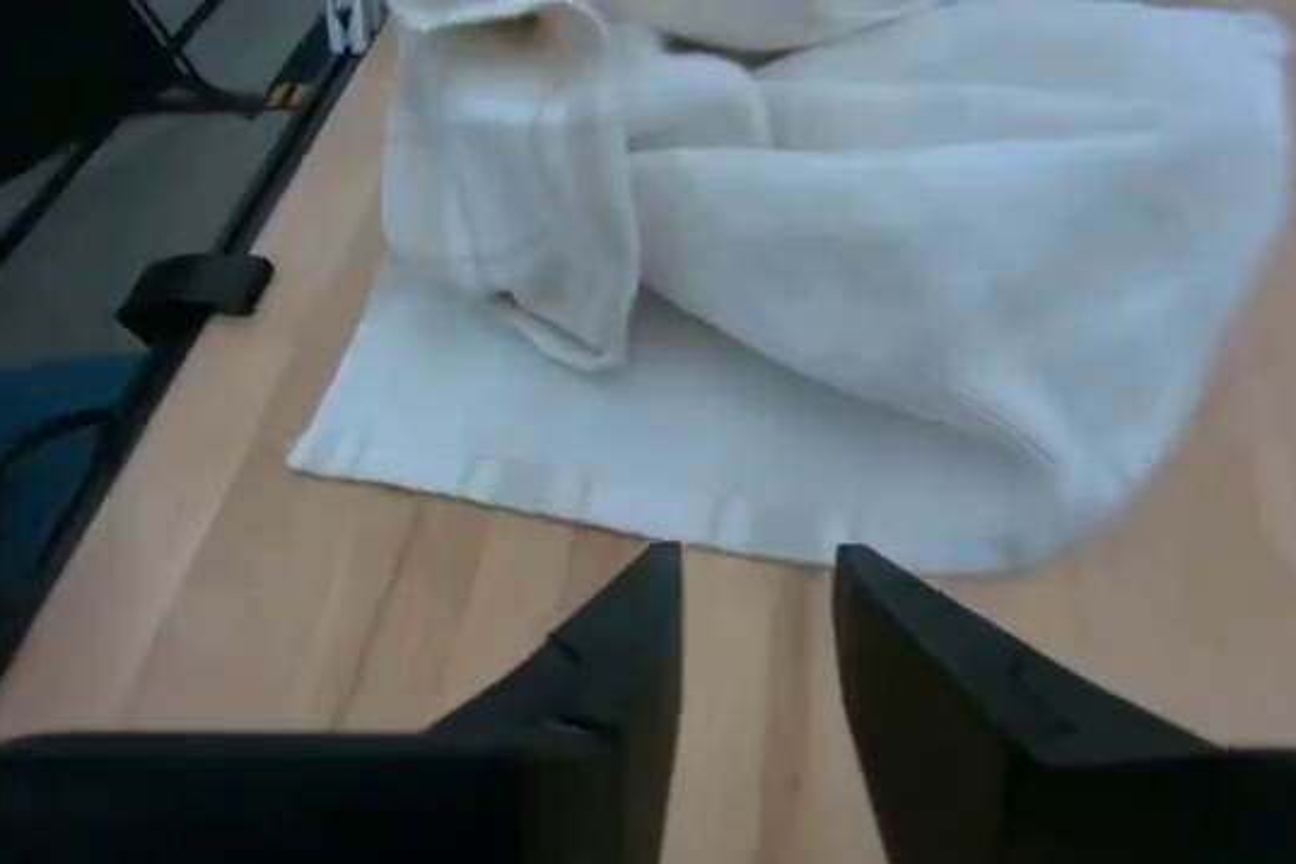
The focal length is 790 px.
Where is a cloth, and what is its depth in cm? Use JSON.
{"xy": [959, 206], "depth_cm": 18.0}
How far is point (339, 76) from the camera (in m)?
0.36
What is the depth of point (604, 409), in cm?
23.8
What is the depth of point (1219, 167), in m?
0.18
